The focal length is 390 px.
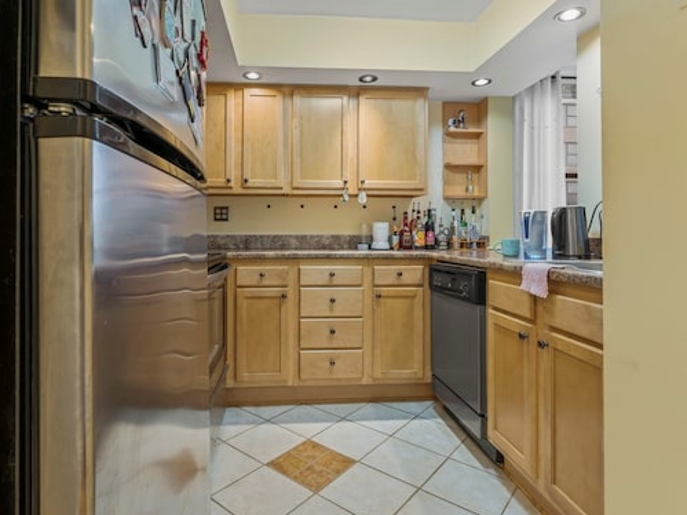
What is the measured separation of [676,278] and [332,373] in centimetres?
206

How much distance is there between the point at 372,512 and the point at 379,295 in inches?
50.1

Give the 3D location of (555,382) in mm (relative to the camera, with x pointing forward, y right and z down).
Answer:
(1423, 728, 430)

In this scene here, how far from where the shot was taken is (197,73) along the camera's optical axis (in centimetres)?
96

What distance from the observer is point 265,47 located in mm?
2476

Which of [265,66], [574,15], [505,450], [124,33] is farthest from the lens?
[265,66]

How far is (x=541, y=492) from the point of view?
150 cm

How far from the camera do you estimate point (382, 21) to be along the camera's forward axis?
2613mm

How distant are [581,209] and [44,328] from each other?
2387 mm

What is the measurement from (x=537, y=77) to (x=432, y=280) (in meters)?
1.67

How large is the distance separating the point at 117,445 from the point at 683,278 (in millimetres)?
882

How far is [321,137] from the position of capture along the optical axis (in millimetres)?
2822

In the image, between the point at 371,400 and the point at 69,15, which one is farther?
the point at 371,400

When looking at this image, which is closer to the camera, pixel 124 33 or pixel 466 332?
pixel 124 33

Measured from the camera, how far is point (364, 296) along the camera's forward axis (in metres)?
2.54

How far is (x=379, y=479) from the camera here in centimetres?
171

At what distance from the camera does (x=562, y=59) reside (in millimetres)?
2558

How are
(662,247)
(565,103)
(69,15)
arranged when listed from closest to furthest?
1. (69,15)
2. (662,247)
3. (565,103)

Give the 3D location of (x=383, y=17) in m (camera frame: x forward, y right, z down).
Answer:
(2.59, 0.26, -1.60)

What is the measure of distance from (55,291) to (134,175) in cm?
20

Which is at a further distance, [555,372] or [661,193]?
[555,372]

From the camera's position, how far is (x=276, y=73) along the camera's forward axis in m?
2.61

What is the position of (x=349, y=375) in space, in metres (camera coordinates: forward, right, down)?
(2.52, 0.03, 0.75)
